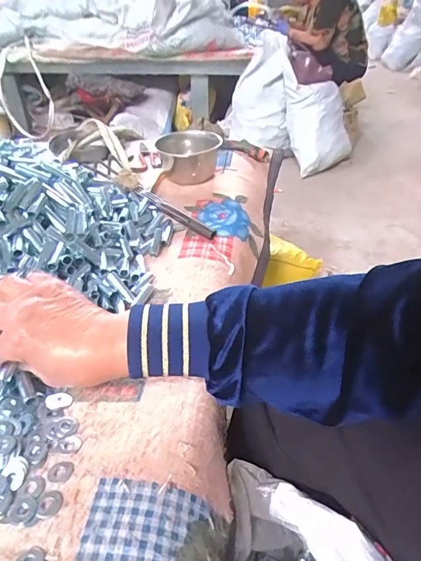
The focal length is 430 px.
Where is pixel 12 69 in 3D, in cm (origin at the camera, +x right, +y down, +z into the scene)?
(-109.2, -116.1, 235.6)

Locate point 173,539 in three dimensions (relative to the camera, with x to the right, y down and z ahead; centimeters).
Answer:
(-2.5, 17.6, 29.0)

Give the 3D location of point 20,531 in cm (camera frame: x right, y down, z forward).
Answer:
(-13.1, 17.4, 29.6)

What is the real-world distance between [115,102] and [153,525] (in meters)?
2.220

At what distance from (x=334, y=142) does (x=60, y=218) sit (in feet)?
6.397

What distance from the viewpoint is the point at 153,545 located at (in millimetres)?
283

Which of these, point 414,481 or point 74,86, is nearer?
point 414,481

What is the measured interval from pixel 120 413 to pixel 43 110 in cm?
267.8

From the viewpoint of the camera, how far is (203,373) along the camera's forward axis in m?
0.348

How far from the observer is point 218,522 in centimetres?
32.9

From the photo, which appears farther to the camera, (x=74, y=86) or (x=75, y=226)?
(x=74, y=86)

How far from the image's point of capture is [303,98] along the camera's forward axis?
206.9 cm

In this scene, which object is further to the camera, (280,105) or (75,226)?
(280,105)

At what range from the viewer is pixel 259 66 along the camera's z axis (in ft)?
6.590

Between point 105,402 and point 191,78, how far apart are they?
225.2 centimetres

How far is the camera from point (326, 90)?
2.149m

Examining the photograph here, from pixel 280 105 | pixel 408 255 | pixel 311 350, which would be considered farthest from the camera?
pixel 280 105

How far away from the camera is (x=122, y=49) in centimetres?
225.7

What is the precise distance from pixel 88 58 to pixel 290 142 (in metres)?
1.184

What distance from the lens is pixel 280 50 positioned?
6.557 feet

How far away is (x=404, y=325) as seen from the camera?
0.947 feet

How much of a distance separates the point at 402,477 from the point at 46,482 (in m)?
0.281

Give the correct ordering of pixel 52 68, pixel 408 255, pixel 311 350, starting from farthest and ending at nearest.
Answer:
pixel 52 68 → pixel 408 255 → pixel 311 350
